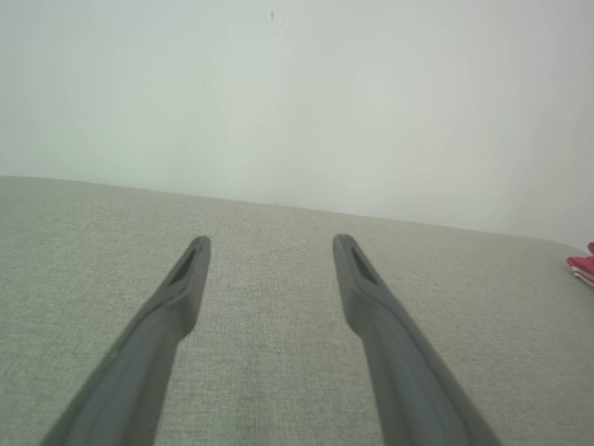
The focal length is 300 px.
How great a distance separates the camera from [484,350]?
0.25 metres

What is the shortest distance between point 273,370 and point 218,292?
77 mm

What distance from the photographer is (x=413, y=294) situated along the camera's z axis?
11.55 inches

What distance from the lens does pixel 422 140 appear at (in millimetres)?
607

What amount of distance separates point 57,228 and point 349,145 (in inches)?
19.01

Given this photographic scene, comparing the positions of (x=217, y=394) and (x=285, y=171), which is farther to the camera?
(x=285, y=171)

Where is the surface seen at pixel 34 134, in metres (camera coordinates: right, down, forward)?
(-0.445, -0.153, 0.465)

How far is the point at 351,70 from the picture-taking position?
20.57 inches

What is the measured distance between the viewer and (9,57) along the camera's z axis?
0.41m

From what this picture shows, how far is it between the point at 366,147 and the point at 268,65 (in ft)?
0.76

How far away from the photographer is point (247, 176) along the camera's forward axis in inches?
22.64

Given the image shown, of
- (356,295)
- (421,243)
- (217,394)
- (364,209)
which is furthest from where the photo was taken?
(364,209)

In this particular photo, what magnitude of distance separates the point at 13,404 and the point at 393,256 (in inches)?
13.55

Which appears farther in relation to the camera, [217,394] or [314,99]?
[314,99]

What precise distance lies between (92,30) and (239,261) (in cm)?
43.6

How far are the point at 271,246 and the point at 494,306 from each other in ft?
0.76

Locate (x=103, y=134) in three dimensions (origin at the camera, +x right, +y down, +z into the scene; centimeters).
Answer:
(-33.3, -15.4, 49.0)

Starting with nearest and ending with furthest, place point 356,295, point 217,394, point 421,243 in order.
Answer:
point 356,295, point 217,394, point 421,243

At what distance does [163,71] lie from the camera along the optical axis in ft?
1.53

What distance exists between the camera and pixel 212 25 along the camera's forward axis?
0.45m

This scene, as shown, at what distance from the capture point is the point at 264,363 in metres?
0.19

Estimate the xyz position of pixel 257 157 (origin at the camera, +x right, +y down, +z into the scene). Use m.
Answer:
(-0.075, -0.123, 0.562)

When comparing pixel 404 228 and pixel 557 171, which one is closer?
pixel 404 228
